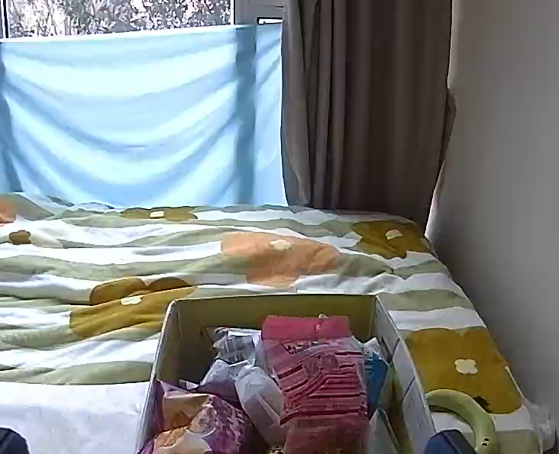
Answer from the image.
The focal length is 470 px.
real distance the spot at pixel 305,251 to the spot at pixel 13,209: 0.94 m.
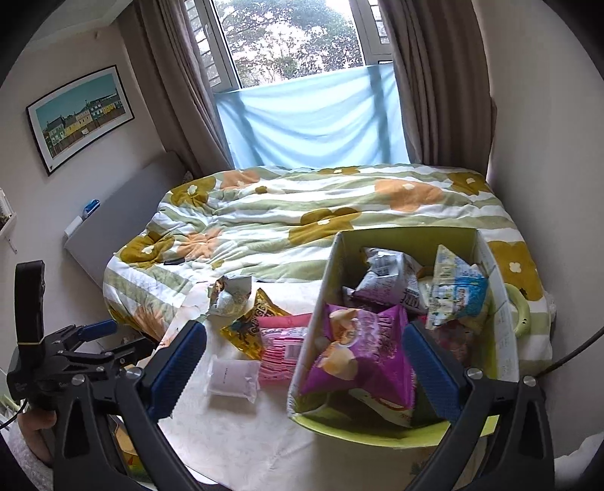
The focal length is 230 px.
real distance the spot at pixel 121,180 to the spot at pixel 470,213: 1.95 m.
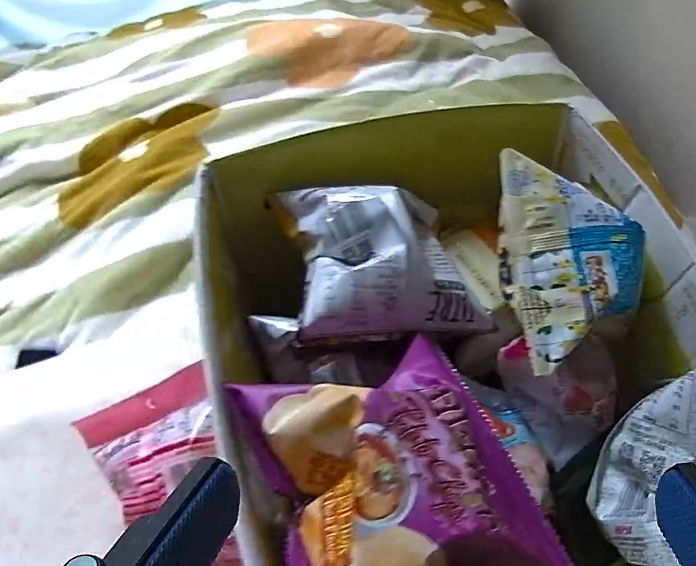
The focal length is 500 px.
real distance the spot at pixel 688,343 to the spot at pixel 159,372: 0.35 m.
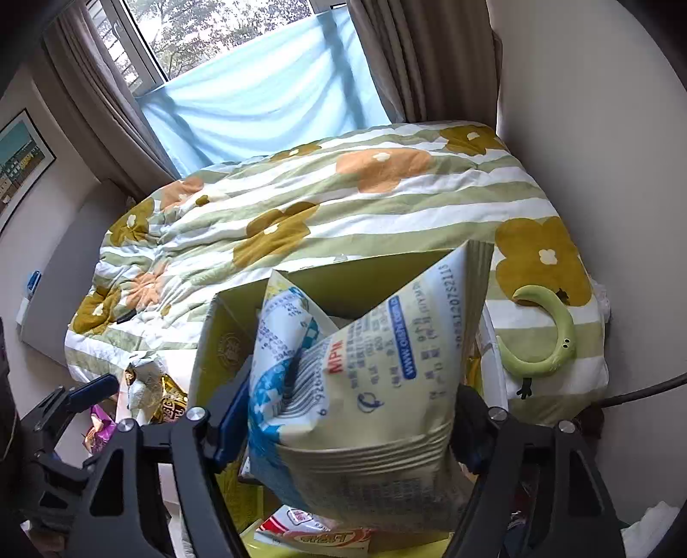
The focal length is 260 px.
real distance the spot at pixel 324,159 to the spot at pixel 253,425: 0.90 m.
